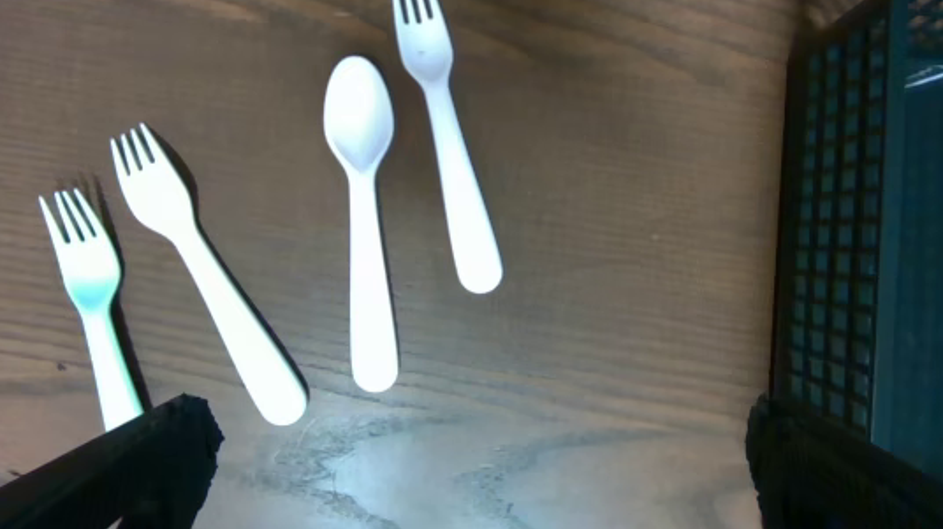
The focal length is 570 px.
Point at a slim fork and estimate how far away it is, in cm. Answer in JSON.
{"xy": [419, 18], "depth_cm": 28.2}
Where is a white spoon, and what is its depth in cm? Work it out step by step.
Position in the image: (356, 104)
Edges: (357, 56), (364, 388)
Apparent size = √((364 − 357)² + (388 − 56)²) = 332 px
True size ≈ 16.1 cm
Distance = focal length × true size ÷ apparent size = 570 × 16.1 ÷ 332 = 27.6 cm
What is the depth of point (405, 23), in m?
0.281
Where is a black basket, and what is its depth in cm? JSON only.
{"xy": [877, 139], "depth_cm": 22.7}
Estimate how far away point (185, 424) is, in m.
0.091
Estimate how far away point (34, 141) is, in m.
0.270
